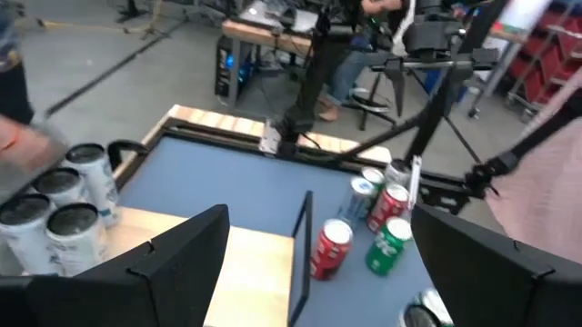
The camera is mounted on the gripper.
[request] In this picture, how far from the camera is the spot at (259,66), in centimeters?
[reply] 338.9 cm.
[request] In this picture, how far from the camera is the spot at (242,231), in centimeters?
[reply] 60.5 cm.
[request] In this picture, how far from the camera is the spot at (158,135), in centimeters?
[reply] 87.4 cm.
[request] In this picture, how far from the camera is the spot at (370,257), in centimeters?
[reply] 63.2 cm.
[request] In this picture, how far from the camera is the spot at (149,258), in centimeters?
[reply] 6.5 cm.
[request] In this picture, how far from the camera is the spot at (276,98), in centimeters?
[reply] 304.8 cm.
